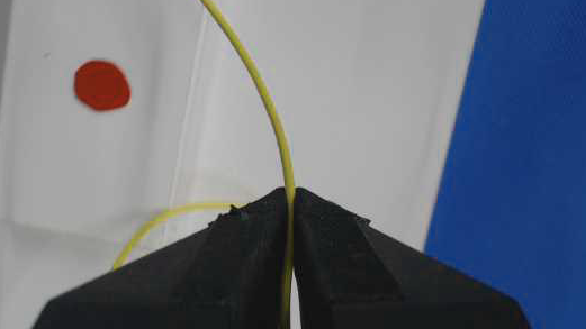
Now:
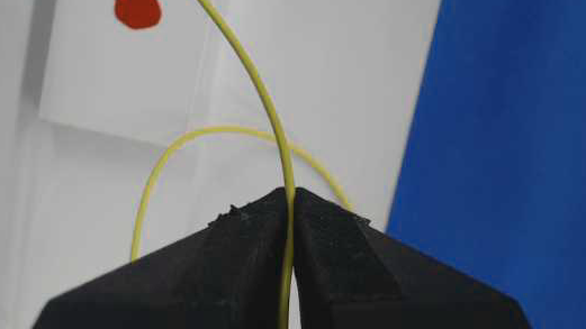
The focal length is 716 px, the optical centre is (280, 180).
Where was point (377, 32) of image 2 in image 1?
[393, 95]
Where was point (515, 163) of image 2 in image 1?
[557, 240]
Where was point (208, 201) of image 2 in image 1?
hidden
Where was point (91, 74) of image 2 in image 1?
[50, 165]
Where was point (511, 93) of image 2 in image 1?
[553, 161]
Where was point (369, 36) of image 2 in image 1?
[384, 100]
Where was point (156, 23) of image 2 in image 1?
[124, 103]
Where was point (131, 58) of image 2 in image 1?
[96, 146]
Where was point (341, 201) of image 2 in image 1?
hidden
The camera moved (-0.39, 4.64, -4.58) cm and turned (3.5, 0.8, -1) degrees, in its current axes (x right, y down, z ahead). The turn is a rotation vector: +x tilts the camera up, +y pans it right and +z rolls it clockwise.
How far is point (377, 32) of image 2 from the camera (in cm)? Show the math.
Same point in image 1: (393, 95)
Lens distortion: small
Without the rotation = (393, 95) rotated by (-3.5, -0.8, 1) degrees = (383, 141)
Shift in y = 141 - 32 = 109 px
Pixels from centre = 141 - 180 = -39 px
Depth = (focal length × move down - pixels from centre × move ahead) / shift = (716 × 4.64 - (-39) × (-4.58)) / 109 = (3322.24 - 178.62) / 109 = 3143.62 / 109 = 28.8 cm
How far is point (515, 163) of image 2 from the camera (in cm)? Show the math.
Same point in image 1: (557, 240)
Lens distortion: small
Without the rotation = (557, 240) rotated by (-3.5, -0.8, 1) degrees = (546, 289)
Shift in y = 289 - 163 = 126 px
Pixels from centre = 289 - 180 = 109 px
Depth = (focal length × move down - pixels from centre × move ahead) / shift = (716 × 4.64 - 109 × (-4.58)) / 126 = (3322.24 - (-499.22)) / 126 = 3821.46 / 126 = 30.3 cm
